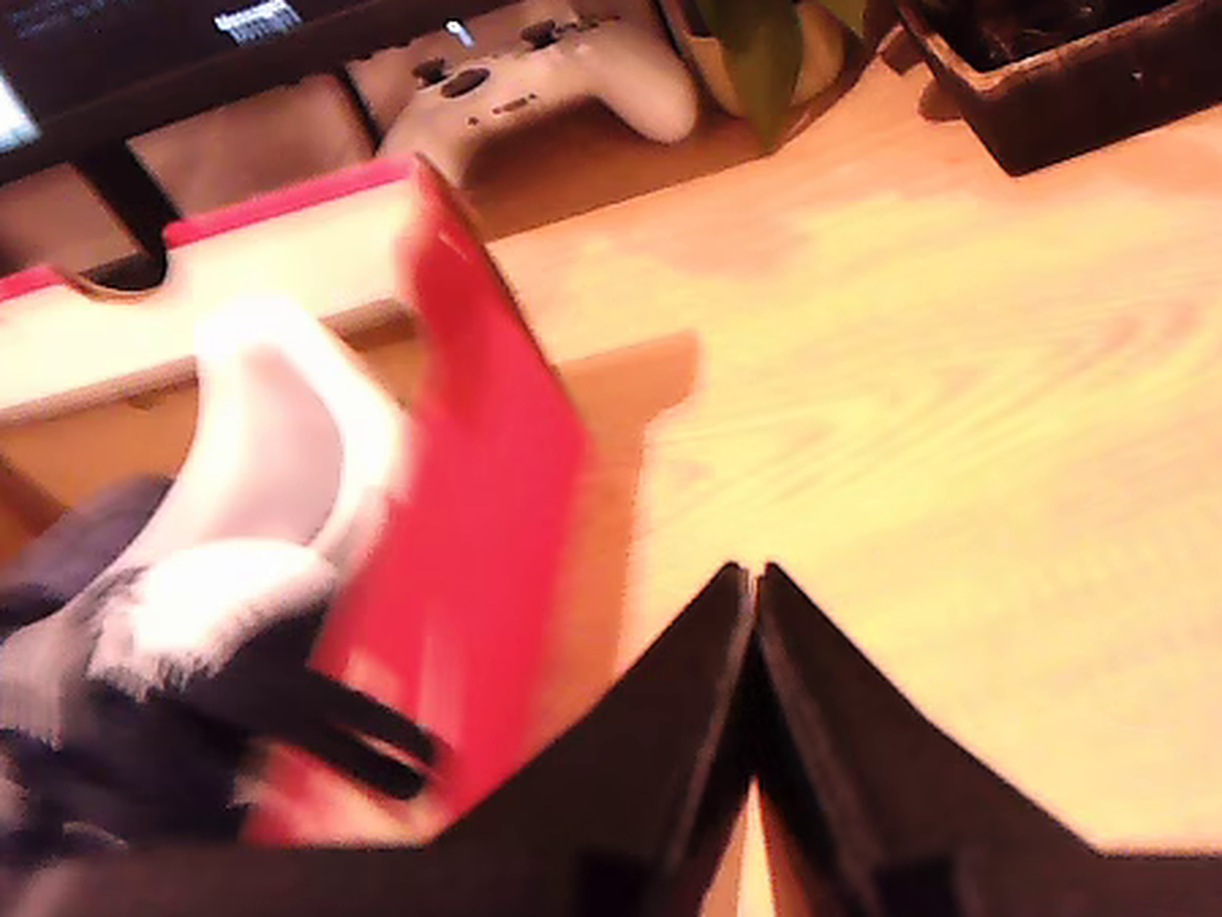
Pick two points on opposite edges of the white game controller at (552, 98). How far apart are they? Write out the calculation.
Physical size ≈ 14.8 cm
Endpoints: (387, 133), (688, 71)
Size in pixels = √((688 - 387)² + (133 - 71)²) = 307 px
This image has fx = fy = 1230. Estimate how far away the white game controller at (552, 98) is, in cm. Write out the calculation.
Distance = focal length · physical size / size in pixels = 1230 · 14.8 / 307 = 59.3 cm
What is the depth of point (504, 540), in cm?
34.4
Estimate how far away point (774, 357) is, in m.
0.41
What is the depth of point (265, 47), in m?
0.45
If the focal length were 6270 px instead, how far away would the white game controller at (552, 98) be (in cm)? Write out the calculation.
Distance = focal length · physical size / size in pixels = 6270 · 14.8 / 307 = 302.3 cm
